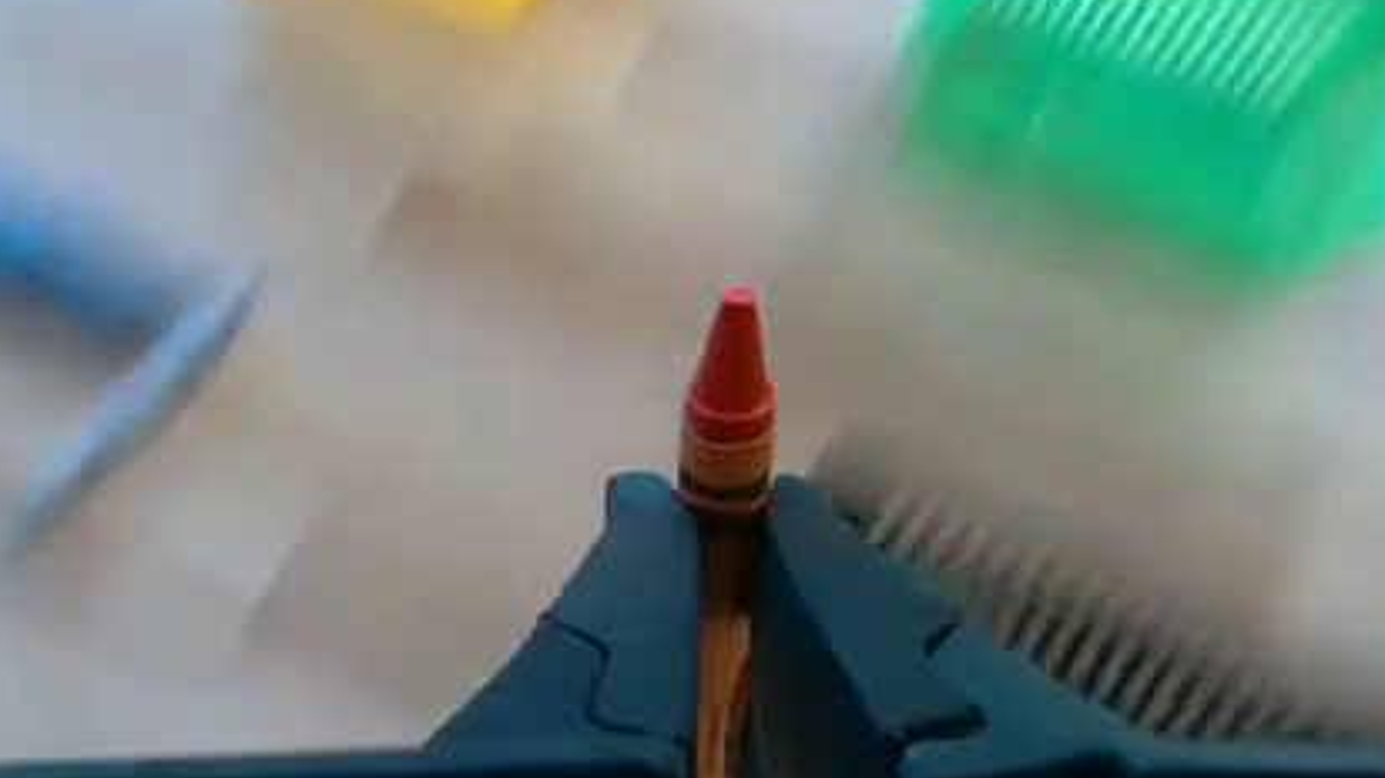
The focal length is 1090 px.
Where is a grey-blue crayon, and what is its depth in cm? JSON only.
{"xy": [165, 373], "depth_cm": 31.2}
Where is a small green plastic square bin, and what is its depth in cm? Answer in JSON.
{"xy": [1188, 45], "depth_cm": 38.9}
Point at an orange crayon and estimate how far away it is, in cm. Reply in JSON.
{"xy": [726, 461], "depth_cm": 9.4}
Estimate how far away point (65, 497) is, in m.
0.294
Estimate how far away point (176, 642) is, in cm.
27.9
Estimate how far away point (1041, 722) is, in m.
0.061
